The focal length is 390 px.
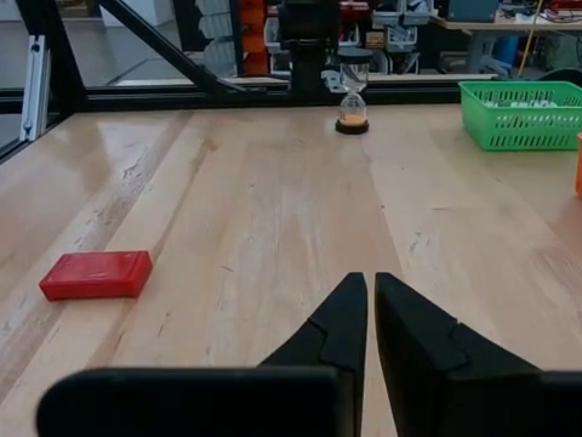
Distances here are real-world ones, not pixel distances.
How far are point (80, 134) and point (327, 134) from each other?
336mm

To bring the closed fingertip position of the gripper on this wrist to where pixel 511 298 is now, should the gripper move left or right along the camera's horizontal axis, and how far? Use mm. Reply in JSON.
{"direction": "right", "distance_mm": 130}

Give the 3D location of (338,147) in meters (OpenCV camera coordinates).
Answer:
(0.060, -0.087, 0.485)

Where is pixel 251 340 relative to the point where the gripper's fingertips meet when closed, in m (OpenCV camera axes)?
(-0.046, 0.056, 0.140)

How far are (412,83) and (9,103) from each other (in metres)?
0.63

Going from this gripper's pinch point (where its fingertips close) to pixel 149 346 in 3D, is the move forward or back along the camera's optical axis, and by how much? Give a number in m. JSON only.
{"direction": "forward", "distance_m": 0.142}

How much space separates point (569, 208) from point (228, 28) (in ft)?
7.96

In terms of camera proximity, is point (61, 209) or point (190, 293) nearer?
point (190, 293)

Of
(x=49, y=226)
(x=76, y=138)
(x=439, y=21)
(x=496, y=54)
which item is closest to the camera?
(x=49, y=226)

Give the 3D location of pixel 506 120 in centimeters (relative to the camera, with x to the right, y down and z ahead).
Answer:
(24.8, -11.3, 43.1)

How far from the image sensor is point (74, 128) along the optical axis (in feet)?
1.94

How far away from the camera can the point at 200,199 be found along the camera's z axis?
0.40 m

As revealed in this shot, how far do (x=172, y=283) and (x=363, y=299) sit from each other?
235 mm

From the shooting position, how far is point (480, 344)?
63 millimetres

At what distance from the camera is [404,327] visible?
0.07 meters

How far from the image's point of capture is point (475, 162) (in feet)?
1.42

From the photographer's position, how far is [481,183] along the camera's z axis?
1.280 feet

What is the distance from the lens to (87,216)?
1.252 ft

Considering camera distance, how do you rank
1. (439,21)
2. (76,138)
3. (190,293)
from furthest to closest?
(439,21), (76,138), (190,293)

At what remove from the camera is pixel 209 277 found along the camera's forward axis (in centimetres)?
29.9

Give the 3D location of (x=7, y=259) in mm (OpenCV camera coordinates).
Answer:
(-221, 32, 333)

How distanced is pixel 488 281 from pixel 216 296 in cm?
19.5

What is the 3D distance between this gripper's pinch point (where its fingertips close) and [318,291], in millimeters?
174

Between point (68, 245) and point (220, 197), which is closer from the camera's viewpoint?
point (68, 245)

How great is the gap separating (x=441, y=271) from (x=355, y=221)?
9.1 cm

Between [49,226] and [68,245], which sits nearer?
[68,245]

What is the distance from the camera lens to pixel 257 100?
0.62 m
